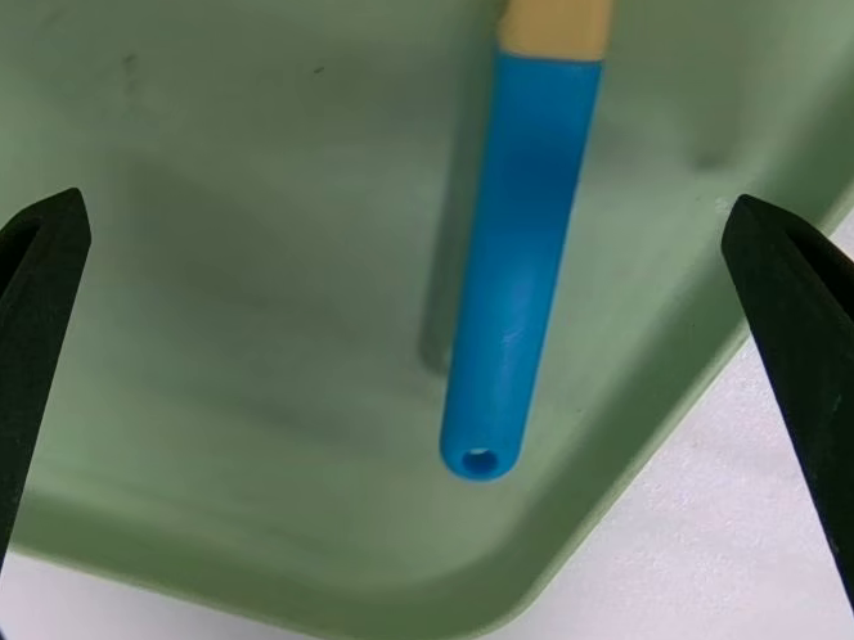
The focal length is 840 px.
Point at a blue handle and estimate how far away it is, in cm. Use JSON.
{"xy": [544, 98], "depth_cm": 11.4}
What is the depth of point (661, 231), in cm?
14.0
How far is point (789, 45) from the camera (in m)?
0.122
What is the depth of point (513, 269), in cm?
12.6
